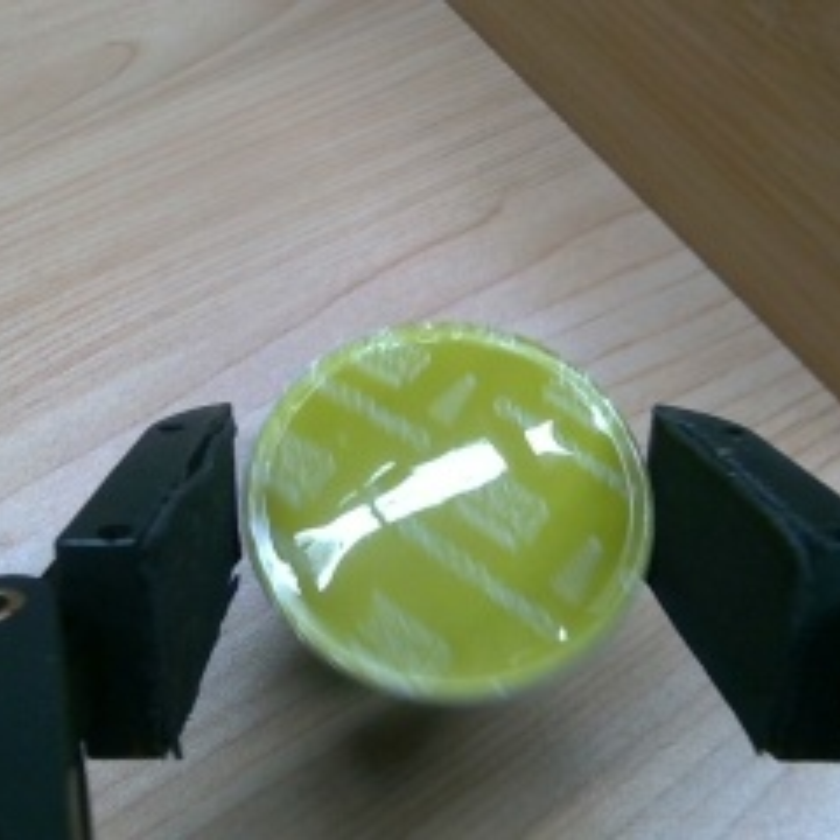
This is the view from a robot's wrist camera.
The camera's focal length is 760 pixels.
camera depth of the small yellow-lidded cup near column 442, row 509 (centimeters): 8
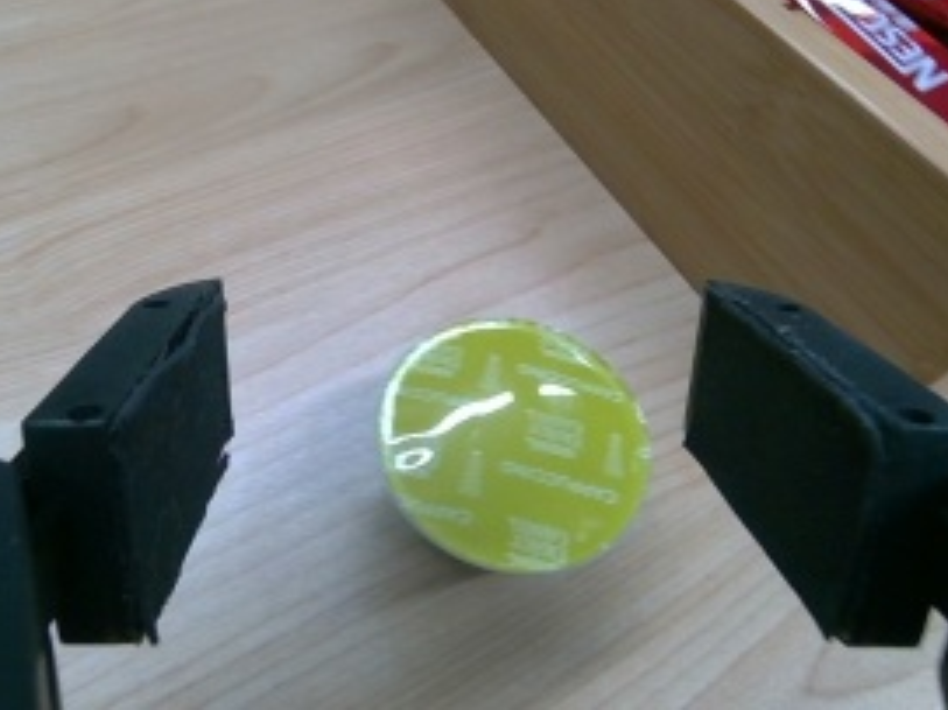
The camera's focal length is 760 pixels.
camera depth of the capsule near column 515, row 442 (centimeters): 14
